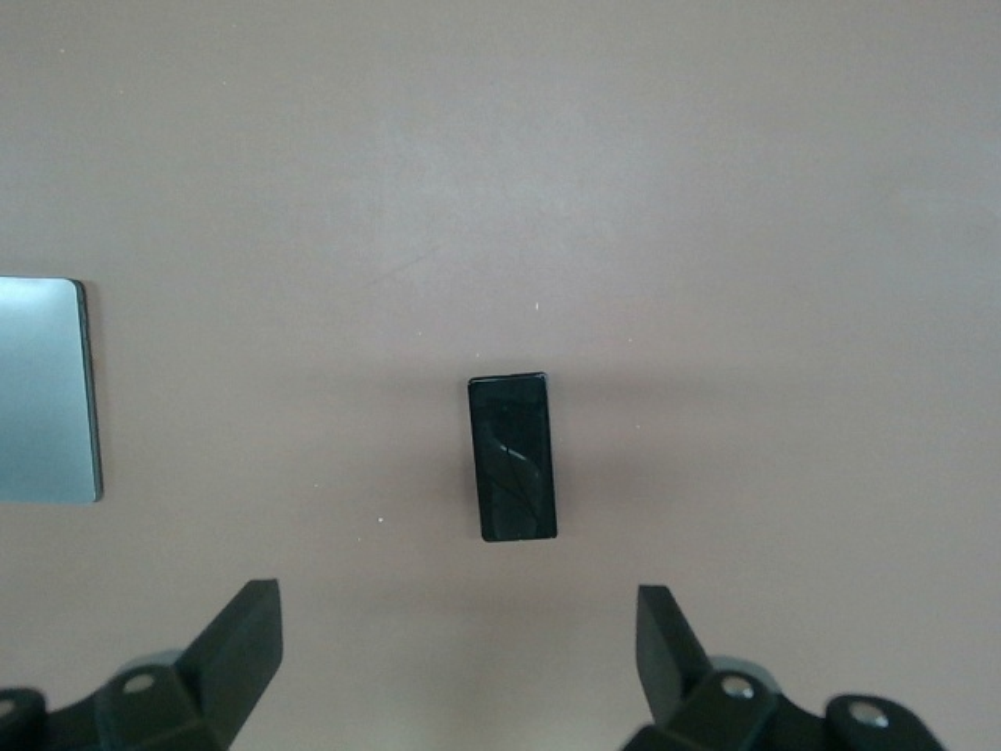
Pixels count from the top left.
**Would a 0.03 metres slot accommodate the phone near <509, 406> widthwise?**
no

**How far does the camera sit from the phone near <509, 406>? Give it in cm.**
54.4 centimetres

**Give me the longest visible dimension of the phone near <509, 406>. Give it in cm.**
15.3 centimetres

